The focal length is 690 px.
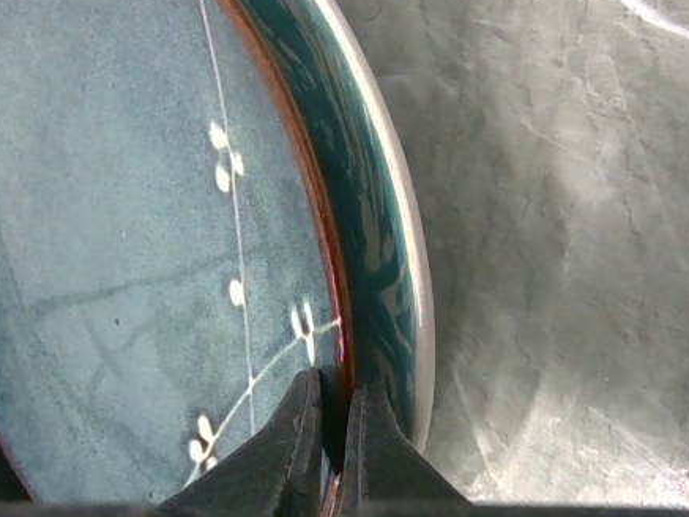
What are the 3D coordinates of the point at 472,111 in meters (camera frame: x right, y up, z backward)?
(0.028, 0.032, -0.148)

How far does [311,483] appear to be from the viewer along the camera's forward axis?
0.085 m

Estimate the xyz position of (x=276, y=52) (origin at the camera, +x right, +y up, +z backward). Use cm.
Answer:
(-1.4, 4.1, -14.1)

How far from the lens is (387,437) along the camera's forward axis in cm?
10.2

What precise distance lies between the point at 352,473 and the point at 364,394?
3.4 cm

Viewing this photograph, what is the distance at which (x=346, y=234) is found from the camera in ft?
0.454

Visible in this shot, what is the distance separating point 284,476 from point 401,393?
5.5cm

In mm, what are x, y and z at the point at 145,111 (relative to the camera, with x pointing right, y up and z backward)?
(-52, 38, -183)

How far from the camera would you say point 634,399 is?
0.136 metres

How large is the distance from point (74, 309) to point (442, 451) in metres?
0.127

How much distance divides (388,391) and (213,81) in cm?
8.3

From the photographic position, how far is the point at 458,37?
0.484 ft

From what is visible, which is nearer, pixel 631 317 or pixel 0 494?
pixel 631 317

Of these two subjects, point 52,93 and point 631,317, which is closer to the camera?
point 631,317

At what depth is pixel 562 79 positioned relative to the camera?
13.4cm

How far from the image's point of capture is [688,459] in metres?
0.131

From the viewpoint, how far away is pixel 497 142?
14.6 cm

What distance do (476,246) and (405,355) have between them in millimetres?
33

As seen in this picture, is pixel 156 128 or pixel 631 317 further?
pixel 156 128

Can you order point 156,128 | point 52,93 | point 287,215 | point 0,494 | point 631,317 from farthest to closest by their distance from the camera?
point 0,494
point 52,93
point 156,128
point 287,215
point 631,317

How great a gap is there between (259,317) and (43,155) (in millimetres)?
96

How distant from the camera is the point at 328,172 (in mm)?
138

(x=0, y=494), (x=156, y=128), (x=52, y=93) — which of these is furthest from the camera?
(x=0, y=494)
